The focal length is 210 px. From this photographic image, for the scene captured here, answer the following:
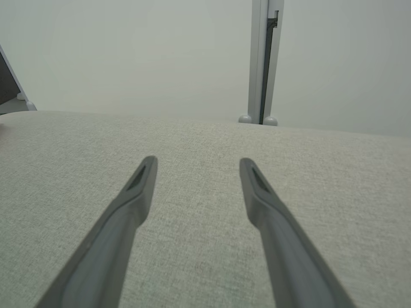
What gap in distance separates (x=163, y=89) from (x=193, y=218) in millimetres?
545

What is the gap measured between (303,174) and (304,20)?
400mm

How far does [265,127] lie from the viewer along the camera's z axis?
32.3 centimetres

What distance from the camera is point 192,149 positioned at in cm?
26.2

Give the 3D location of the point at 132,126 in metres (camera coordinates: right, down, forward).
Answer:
(-0.122, -0.045, 0.342)

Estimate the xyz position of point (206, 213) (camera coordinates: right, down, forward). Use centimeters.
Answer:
(0.1, 5.1, 17.7)

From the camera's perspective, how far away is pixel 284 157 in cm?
24.1

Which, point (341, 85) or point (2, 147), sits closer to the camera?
point (2, 147)

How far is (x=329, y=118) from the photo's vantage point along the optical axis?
0.54 metres

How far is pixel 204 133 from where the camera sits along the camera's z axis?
0.30m

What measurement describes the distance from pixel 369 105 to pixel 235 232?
524 millimetres

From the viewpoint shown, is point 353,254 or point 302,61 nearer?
point 353,254

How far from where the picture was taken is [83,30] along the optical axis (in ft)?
2.01

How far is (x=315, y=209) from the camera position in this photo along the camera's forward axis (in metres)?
0.18

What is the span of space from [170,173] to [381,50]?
512 mm

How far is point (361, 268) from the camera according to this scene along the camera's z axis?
135 millimetres

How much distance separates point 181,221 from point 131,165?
10.3 cm

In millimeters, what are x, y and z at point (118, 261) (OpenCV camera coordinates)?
(-26, 32, 62)

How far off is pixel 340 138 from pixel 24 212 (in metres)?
0.37

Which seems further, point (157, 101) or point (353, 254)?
point (157, 101)

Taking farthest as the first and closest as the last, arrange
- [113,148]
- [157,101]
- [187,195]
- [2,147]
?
[157,101] → [2,147] → [113,148] → [187,195]

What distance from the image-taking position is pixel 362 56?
443 millimetres

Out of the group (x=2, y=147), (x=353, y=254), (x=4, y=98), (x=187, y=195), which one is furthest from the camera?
(x=4, y=98)
